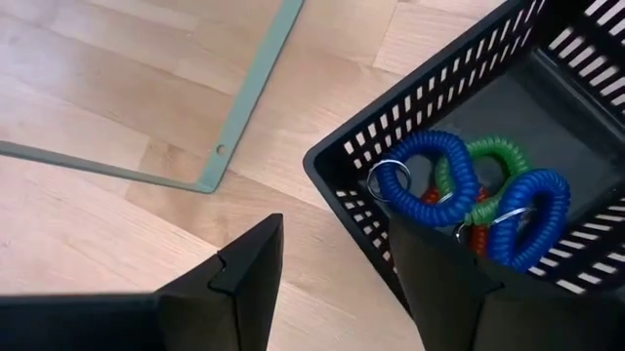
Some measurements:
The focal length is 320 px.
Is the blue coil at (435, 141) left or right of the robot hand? right
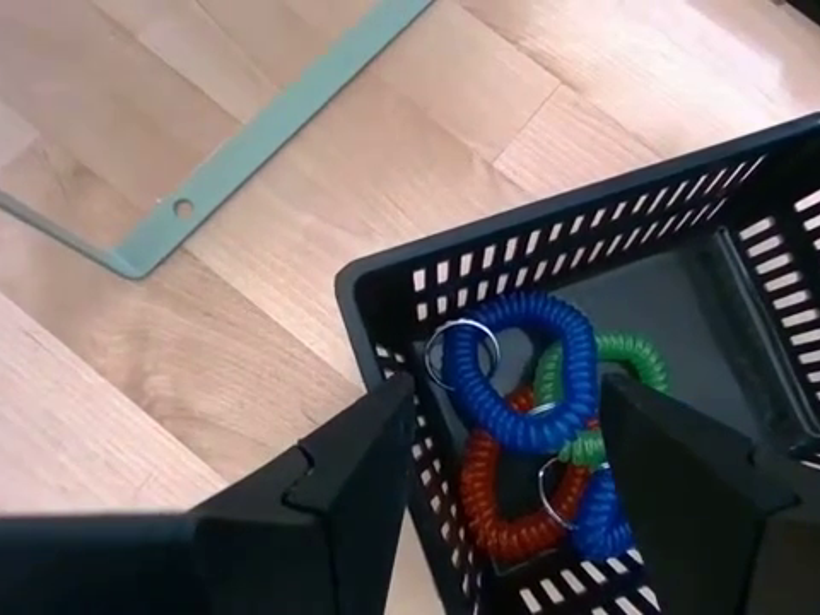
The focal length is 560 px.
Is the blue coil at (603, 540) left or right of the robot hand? right
